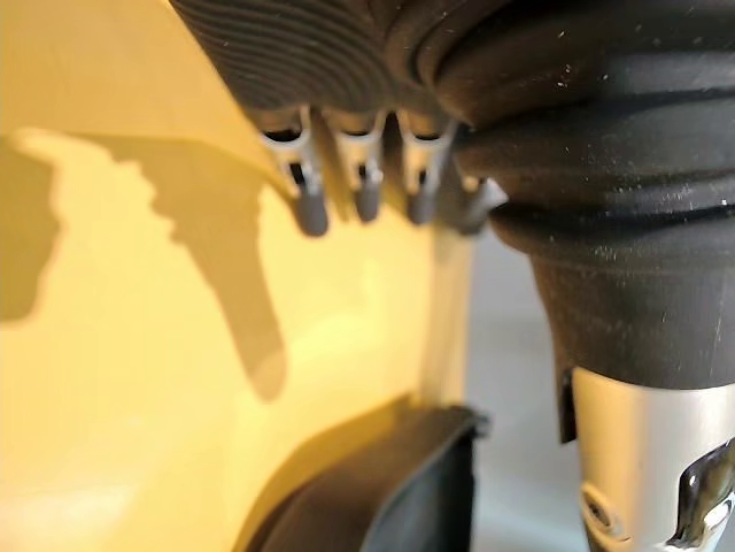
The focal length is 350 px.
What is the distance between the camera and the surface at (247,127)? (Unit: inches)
Its depth is about 3.9 in.
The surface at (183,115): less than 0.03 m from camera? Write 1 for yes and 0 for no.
0
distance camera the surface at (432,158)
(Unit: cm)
Depth: 13.3 cm.
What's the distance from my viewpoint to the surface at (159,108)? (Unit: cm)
Somewhere near 7.4 cm.
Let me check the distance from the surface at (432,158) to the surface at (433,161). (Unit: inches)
roughly 0.1 in
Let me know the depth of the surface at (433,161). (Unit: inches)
Roughly 5.3 in from the viewpoint.
